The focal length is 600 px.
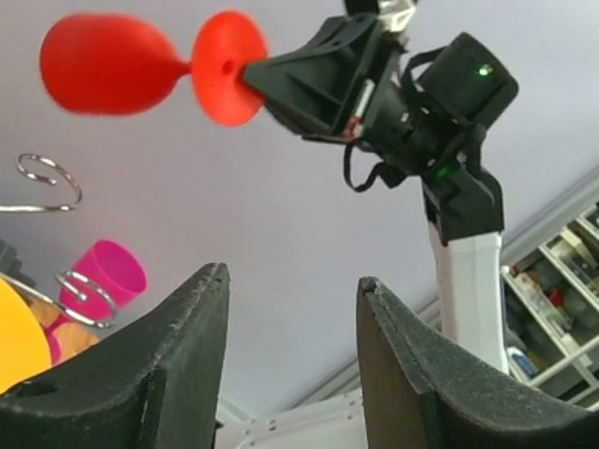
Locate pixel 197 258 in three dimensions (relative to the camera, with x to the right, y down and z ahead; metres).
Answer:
(-0.154, 0.051, 0.906)

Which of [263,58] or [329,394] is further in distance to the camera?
[329,394]

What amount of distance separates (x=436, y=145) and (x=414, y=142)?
22 mm

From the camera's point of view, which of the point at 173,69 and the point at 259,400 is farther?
the point at 259,400

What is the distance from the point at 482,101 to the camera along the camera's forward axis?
501 mm

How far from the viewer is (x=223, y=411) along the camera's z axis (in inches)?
39.85

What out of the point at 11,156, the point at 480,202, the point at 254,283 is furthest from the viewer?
the point at 254,283

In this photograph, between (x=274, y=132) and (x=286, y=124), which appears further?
(x=274, y=132)

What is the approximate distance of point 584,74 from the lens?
0.83 metres

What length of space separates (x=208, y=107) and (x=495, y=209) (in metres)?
0.28

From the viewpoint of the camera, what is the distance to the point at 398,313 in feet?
0.36

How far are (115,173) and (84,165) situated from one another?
42 mm

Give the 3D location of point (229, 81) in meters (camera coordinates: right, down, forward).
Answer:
(-0.046, -0.094, 0.388)

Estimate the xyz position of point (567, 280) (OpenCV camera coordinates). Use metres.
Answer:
(1.947, 0.403, 4.355)

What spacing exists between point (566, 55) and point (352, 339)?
0.55 meters

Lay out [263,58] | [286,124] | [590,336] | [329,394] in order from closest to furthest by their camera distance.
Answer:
[263,58] < [286,124] < [329,394] < [590,336]

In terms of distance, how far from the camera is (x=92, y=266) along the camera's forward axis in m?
0.71

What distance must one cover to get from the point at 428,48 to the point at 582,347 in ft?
12.64

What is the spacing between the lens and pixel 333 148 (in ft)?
2.78

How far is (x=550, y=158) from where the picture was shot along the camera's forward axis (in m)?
0.89

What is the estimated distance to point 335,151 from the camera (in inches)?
33.42

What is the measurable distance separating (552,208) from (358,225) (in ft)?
1.00

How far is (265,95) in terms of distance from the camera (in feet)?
1.35
